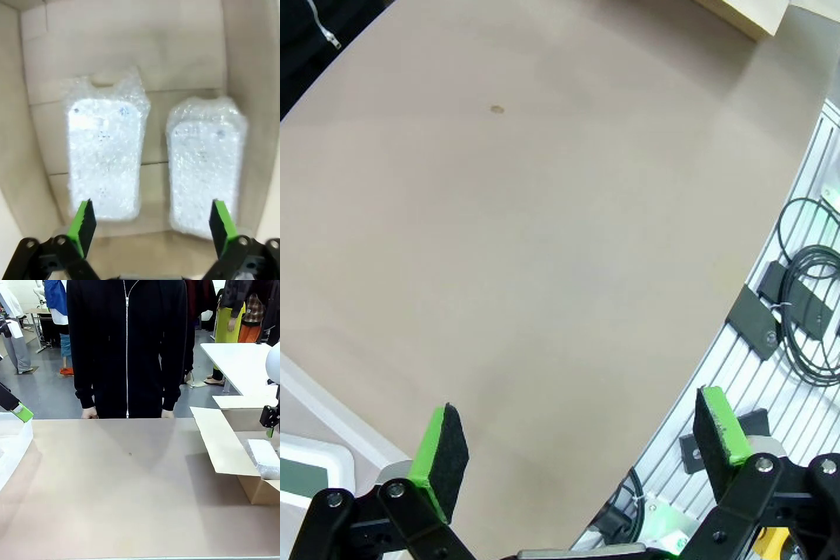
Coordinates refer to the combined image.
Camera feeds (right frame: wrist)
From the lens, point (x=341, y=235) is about 437 millimeters away.
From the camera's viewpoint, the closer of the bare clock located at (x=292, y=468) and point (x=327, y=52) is the bare clock located at (x=292, y=468).
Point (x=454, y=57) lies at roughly 477 millimeters from the camera.
